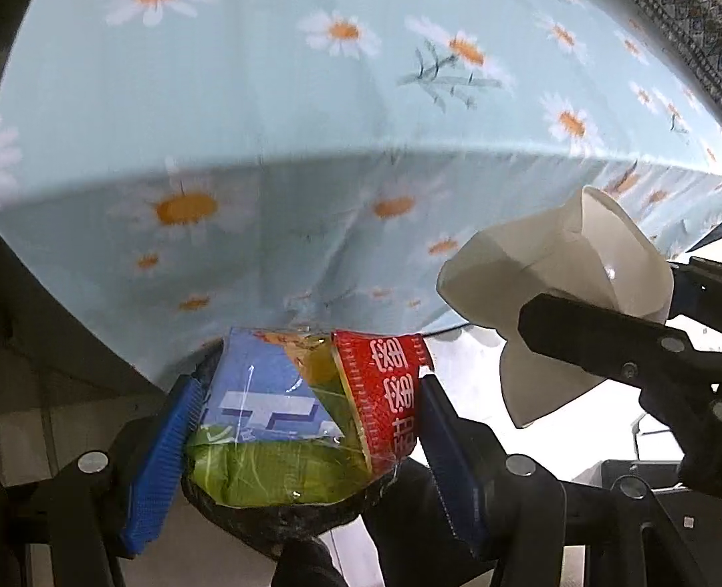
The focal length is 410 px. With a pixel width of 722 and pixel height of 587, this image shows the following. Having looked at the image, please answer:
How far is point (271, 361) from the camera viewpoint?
0.104 meters

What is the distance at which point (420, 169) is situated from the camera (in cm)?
17.8

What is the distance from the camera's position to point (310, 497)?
3.78 inches

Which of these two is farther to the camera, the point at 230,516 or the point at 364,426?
the point at 230,516

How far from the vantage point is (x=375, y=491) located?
0.424 meters

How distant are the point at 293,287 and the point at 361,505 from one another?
27.4 cm

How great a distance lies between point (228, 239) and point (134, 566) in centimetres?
93.5

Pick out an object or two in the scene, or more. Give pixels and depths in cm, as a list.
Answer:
- cup [562, 274]: 11.3 cm
- black-lined trash bin [281, 519]: 41.9 cm
- crumpled snack wrapper [308, 408]: 10.0 cm

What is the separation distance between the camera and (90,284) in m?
0.181

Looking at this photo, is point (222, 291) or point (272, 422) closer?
point (272, 422)

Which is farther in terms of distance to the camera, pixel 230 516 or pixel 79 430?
pixel 79 430

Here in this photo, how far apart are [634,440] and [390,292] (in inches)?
56.82

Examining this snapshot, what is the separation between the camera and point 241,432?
9.4 centimetres

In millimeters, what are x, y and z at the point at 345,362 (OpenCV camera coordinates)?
(-4, 18, 108)

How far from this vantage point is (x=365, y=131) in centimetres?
15.5

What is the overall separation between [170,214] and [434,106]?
0.126 m

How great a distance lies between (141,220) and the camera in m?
0.149

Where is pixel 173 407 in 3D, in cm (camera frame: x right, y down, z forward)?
(-4.5, 2.8, 9.1)
